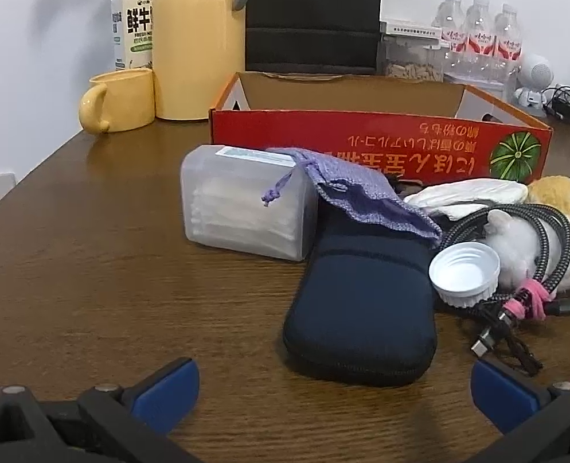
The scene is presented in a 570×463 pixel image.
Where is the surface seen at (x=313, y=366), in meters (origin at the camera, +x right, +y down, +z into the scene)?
(0.012, 0.061, 0.187)

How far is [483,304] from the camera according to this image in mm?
213

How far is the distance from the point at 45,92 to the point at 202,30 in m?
0.51

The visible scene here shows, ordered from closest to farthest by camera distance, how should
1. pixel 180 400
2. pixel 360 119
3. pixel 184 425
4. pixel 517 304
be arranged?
pixel 180 400
pixel 184 425
pixel 517 304
pixel 360 119

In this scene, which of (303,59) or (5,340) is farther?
(303,59)

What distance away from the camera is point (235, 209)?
0.900ft

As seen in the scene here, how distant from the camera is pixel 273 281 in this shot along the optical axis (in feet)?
0.86

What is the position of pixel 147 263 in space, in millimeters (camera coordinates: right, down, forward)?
(-95, 21, 284)

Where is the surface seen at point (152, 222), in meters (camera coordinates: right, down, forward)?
(-0.107, -0.008, 0.334)

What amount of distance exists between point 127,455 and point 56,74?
951 mm

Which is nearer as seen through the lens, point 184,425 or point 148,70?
point 184,425

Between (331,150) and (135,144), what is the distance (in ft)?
0.91

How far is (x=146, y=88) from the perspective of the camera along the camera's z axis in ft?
1.88

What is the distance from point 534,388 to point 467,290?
12.6 cm

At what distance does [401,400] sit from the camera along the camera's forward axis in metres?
0.18

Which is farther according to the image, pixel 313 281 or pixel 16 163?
pixel 16 163

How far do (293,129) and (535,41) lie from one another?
2.451ft

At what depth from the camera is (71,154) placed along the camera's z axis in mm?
498

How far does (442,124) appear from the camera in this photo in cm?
35.5

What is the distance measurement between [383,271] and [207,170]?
0.419 feet

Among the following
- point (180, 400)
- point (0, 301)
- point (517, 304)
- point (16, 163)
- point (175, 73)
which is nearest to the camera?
point (180, 400)

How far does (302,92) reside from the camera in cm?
56.3

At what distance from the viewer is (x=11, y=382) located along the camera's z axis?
0.614 ft
